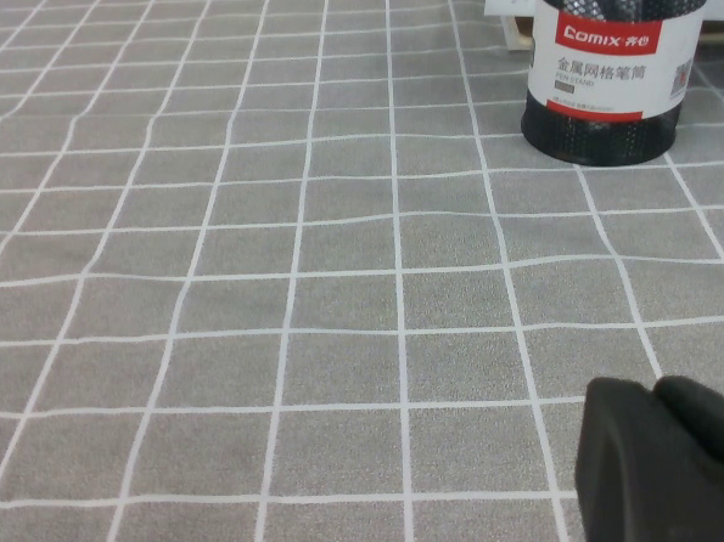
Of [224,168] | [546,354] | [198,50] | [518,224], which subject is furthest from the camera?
[198,50]

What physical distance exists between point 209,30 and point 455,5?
0.609 feet

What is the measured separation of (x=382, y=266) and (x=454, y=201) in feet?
0.188

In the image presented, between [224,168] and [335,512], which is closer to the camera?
[335,512]

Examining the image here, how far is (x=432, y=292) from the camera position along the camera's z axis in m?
0.310

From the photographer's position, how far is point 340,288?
0.320 metres

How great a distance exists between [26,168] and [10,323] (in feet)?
0.459

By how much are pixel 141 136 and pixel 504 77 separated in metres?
0.223

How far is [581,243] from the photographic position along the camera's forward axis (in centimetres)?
32.2

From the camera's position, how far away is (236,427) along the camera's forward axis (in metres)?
0.269

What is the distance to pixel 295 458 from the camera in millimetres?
255

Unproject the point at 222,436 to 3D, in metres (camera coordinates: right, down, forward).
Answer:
(-0.050, 0.060, 0.267)

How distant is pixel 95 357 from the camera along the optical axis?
1.010 feet

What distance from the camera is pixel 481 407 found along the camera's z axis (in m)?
0.260

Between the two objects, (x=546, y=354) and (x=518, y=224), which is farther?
(x=518, y=224)

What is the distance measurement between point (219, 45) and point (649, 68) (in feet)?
1.055

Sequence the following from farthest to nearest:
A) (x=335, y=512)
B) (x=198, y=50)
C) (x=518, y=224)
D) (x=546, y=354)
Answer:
(x=198, y=50), (x=518, y=224), (x=546, y=354), (x=335, y=512)

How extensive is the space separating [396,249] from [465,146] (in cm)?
9.3

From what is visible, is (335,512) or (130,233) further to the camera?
(130,233)

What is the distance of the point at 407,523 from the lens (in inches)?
9.09

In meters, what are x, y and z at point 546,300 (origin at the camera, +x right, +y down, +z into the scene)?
(0.074, 0.012, 0.297)

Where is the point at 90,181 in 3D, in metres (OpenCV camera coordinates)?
(-0.151, -0.050, 0.416)

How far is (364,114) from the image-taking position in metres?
0.439
